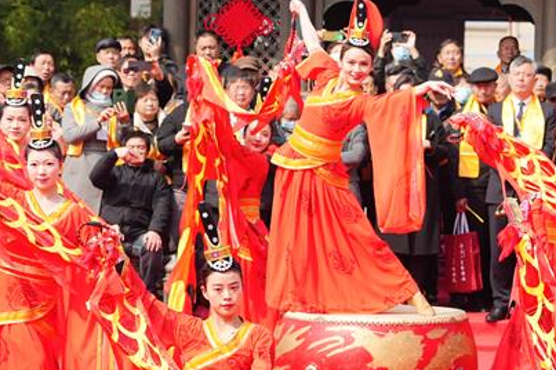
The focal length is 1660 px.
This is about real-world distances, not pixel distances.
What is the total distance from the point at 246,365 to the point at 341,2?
7.08 m

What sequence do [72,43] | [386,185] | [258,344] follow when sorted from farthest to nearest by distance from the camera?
[72,43]
[386,185]
[258,344]

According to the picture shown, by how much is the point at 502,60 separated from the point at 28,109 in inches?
215

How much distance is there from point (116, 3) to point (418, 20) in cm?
408

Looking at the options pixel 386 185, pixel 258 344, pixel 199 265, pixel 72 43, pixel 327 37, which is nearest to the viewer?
pixel 258 344

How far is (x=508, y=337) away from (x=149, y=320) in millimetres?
2833

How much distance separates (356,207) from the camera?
906 cm

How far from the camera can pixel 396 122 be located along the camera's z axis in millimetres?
8708

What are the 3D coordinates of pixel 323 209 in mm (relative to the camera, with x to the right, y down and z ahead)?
(247, 131, 8990)

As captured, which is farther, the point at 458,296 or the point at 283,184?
the point at 458,296

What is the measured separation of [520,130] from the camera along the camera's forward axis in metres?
11.4

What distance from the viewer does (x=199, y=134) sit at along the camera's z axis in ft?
29.2

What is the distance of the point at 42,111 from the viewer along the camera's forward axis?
27.5ft

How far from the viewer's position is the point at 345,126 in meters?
9.02

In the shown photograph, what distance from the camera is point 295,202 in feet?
29.6

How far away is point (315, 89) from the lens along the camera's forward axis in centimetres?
916

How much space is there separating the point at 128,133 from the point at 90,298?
3.87 meters

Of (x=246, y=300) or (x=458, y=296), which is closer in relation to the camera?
(x=246, y=300)

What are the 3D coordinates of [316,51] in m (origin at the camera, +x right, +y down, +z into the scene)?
(0.21, -0.74, 9.17)

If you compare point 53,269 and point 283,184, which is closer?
point 53,269

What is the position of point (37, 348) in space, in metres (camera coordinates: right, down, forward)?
(-1.07, 0.73, 7.50)

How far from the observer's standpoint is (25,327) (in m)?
7.50

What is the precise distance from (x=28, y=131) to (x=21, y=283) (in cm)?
119
